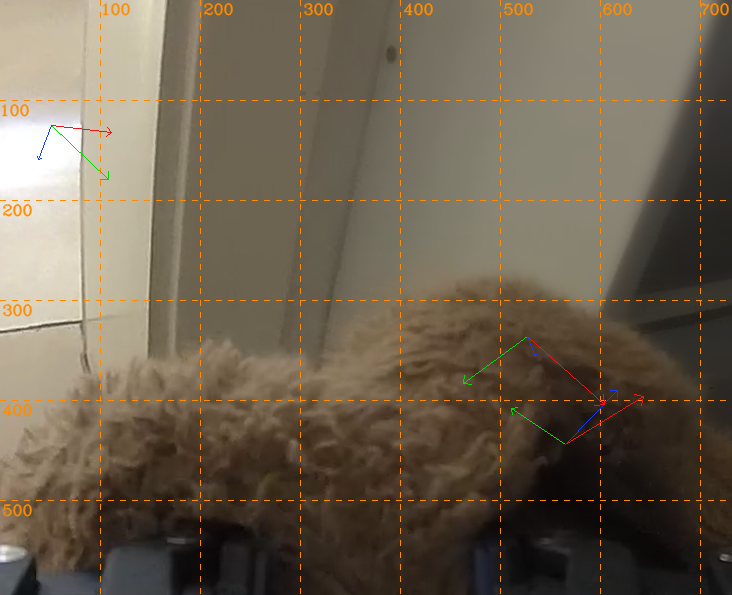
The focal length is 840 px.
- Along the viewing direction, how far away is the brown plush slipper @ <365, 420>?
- 4.5 inches.
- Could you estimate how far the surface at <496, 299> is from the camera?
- 5.1 inches.
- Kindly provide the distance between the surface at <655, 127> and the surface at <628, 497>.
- 5.6 inches.
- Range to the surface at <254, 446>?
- 4.4 inches.
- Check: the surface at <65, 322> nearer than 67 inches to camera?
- Yes.
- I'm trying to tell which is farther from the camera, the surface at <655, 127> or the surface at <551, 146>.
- The surface at <551, 146>.
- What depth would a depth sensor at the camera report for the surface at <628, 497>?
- 5.0 inches.
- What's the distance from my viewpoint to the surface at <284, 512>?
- 4.3 inches.
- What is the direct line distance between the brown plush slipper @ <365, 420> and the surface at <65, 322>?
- 26.1 inches.
